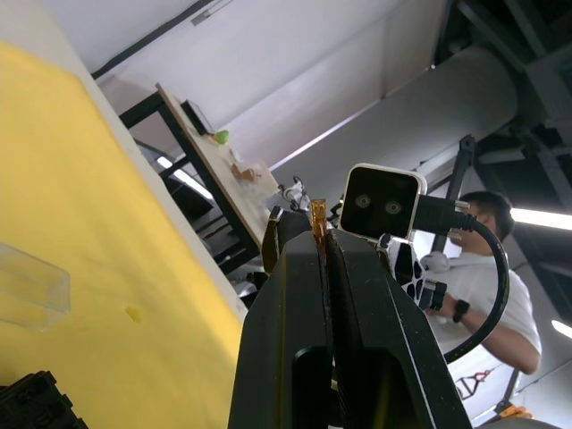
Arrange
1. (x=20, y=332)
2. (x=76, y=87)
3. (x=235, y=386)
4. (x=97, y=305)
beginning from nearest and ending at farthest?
(x=235, y=386) < (x=20, y=332) < (x=97, y=305) < (x=76, y=87)

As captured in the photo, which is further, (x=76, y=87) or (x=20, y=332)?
(x=76, y=87)

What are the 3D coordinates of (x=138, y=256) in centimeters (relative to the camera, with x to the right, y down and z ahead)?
(-16.8, 4.7, 40.0)

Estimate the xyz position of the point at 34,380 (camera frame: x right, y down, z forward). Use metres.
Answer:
(-0.121, 0.079, 0.167)

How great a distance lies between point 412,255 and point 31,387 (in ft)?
0.66

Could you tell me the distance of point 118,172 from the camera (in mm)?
512

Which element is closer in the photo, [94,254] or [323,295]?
[323,295]

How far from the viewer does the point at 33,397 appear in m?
0.16

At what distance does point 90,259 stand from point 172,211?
0.31 m

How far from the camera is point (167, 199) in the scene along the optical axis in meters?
0.63

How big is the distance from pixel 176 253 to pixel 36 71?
0.31 metres

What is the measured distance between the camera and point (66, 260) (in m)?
0.28

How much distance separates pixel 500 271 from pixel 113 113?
678 mm

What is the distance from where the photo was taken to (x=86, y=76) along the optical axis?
0.65m

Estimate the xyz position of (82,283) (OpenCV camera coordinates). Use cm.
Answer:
(-16.4, 5.5, 28.2)

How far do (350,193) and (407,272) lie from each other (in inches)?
2.32

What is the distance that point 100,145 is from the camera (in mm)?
514

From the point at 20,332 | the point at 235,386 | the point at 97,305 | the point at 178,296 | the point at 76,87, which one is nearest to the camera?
the point at 235,386

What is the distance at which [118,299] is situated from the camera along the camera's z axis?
0.31 meters

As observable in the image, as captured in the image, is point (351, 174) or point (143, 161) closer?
point (351, 174)

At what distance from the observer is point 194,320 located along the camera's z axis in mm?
427

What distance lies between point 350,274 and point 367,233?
0.15m

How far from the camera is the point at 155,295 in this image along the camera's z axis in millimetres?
377
